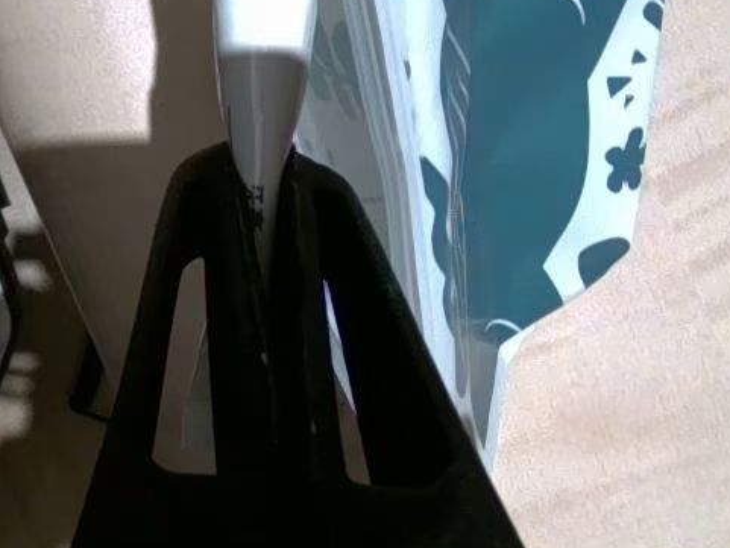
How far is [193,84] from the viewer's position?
21.2cm

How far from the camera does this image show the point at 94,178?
0.214m

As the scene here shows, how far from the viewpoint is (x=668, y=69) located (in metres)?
0.240

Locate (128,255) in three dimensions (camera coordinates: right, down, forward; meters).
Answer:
(-0.054, -0.004, 0.218)

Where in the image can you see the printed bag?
[519, 12]

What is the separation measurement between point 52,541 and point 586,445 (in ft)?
2.779

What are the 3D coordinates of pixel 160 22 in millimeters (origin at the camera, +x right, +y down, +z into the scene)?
(-45, -56, 209)

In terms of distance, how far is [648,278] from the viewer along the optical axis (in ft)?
0.795

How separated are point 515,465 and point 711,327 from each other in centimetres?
5.6

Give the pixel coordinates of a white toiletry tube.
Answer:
(264, 29)

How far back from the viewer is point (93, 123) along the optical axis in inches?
8.31

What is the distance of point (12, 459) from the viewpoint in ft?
3.124

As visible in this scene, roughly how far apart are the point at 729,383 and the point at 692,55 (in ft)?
0.253

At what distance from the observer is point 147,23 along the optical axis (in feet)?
0.683

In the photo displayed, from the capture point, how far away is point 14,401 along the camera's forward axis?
0.948 metres
